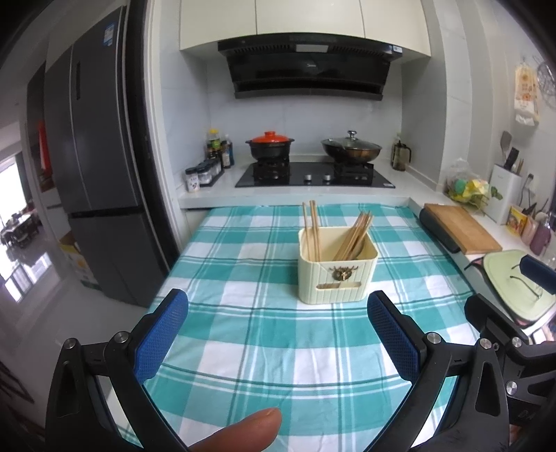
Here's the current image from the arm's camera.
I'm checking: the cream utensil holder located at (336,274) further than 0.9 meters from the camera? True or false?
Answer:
False
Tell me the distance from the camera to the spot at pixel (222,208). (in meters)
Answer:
Somewhere near 0.876 meters.
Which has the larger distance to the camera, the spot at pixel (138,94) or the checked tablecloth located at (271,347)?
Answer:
It's the spot at pixel (138,94).
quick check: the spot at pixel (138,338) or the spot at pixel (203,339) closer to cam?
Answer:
The spot at pixel (138,338) is nearer the lens.
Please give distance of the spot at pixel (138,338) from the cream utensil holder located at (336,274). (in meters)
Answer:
0.378 meters
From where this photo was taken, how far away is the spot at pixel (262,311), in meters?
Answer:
It's about 0.441 meters away.
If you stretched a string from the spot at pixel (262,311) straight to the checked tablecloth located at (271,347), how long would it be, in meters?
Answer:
Best guess: 0.093 meters.
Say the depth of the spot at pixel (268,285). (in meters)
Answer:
0.508 meters, roughly.
